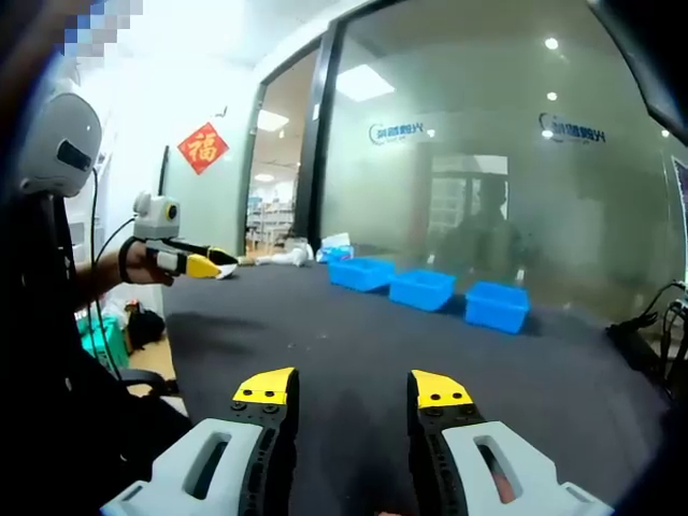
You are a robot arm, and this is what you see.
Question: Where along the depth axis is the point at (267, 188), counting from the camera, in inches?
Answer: Depth: 68.0 in.

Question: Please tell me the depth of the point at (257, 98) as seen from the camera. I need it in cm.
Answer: Approximately 146.3 cm.

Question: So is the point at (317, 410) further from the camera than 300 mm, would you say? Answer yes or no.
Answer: no

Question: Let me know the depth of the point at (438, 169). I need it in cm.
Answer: Depth: 65.9 cm.

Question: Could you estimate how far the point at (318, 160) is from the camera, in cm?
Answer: 100.2 cm, roughly.

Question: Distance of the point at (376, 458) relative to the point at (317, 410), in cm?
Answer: Roughly 6.8 cm in a straight line.

